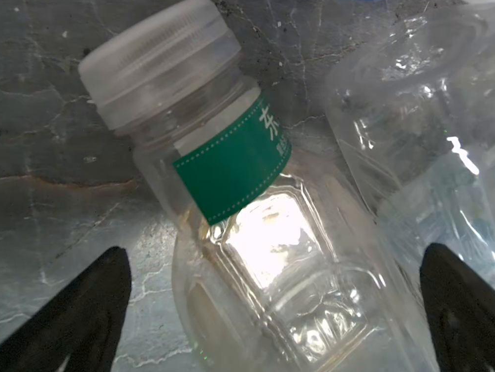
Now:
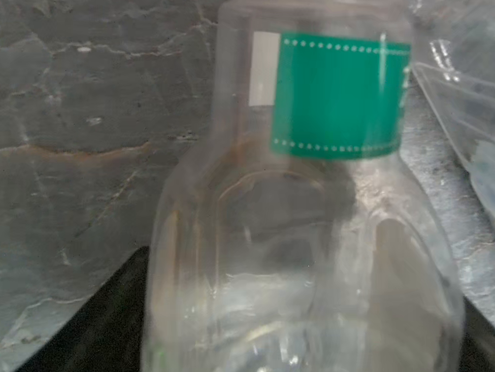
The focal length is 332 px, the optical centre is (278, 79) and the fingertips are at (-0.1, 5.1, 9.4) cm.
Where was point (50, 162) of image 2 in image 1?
[46, 191]
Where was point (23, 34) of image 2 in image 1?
[44, 85]
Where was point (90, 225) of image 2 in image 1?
[70, 248]
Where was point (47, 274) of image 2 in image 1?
[23, 291]
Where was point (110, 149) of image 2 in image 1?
[99, 183]
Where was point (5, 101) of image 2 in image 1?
[17, 137]
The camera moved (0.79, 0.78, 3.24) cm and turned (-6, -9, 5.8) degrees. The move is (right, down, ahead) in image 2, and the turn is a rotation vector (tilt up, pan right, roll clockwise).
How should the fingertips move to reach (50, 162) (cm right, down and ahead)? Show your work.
Match in image 1: (46, 191)
Lens distortion: small
With the camera's turn undone = (46, 191) rotated by (6, 9, -5.8) degrees = (131, 163)
Disparity in x = 131 - 50 = 81 px
Pixels from centre = 131 - 278 = -147 px
Depth = (focal length * move right - pixels from centre * move ahead) / disparity = (332 * 0.79 - (-147) * 3.24) / 81 = (262.28 - (-476.28)) / 81 = 738.56 / 81 = 9.1 cm
Right of the camera ≈ -6.2 cm
Down from the camera ≈ 2.1 cm
From the fingertips = (right, down, depth) - fingertips = (-6.2, 2.1, 9.1) - (-0.1, 5.1, 9.4) = (-6.1, -3.0, -0.3) cm
Between the fingers? no
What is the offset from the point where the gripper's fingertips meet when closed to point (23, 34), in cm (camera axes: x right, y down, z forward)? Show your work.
Match in image 1: (44, 85)
Lens distortion: small
With the camera's turn undone = (44, 85) rotated by (6, 9, -5.8) degrees = (115, 70)
Disparity in x = 115 - 23 = 92 px
Pixels from centre = 115 - 278 = -163 px
Depth = (focal length * move right - pixels from centre * move ahead) / disparity = (332 * 0.79 - (-163) * 3.24) / 92 = (262.28 - (-528.12)) / 92 = 790.4 / 92 = 8.6 cm
Right of the camera = (x - centre x) * depth / focal length = (23 - 278) * 8.6 / 332 = -6.6 cm
Down from the camera = (y - centre y) * depth / focal length = (34 - 79) * 8.6 / 332 = -1.2 cm
From the fingertips = (right, down, depth) - fingertips = (-6.6, -1.2, 8.6) - (-0.1, 5.1, 9.4) = (-6.5, -6.3, -0.8) cm
Between the fingers? no
